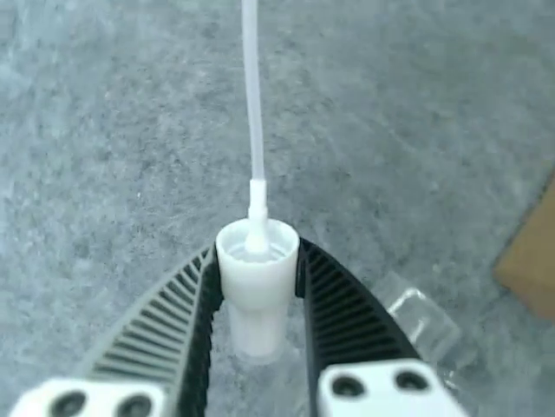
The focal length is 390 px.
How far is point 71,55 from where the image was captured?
0.204m

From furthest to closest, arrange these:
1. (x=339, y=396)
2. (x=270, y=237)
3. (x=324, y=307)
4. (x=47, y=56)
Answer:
(x=47, y=56)
(x=270, y=237)
(x=324, y=307)
(x=339, y=396)

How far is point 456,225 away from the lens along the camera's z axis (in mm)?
219

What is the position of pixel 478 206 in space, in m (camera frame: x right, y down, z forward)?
(0.114, -0.003, 0.221)

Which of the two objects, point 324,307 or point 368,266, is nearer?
point 324,307

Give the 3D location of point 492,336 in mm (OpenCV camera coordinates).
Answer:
(123, 71, 224)

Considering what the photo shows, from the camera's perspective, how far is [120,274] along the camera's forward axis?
0.201m

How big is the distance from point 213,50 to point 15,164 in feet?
0.384

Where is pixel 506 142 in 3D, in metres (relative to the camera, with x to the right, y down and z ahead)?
(0.131, -0.039, 0.223)

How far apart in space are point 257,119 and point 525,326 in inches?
7.61

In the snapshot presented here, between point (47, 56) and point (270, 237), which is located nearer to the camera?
point (270, 237)

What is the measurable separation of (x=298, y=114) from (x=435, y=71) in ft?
0.269

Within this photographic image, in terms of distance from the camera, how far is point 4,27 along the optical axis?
0.662ft

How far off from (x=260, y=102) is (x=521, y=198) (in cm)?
15.7

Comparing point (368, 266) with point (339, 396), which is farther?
point (368, 266)

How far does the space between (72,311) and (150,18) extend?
15.7cm

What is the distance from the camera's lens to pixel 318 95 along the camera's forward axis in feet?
0.704

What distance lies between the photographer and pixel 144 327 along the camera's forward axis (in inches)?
3.72

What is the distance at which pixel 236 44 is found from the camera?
21.2cm

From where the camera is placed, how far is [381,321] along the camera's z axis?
0.096 meters

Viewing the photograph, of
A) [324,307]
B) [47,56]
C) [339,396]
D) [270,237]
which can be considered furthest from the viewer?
[47,56]

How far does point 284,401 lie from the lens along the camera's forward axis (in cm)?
20.9

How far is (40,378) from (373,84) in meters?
0.232
